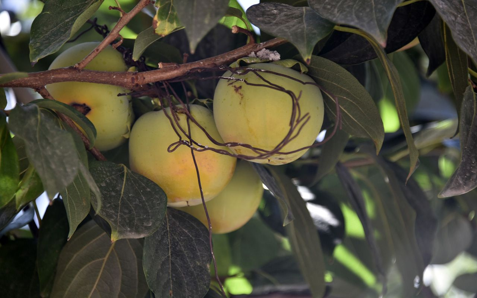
<question>camera to the leaf with holes at 347,100 distance pls</question>
<answer>469 mm</answer>
<question>How far from the camera would you say the yellow-green persimmon at 267,112 is?</question>
<answer>435 mm</answer>
<question>How far into the scene is the dark green leaf at 398,103, counting from the camera?</question>
<answer>451 mm</answer>
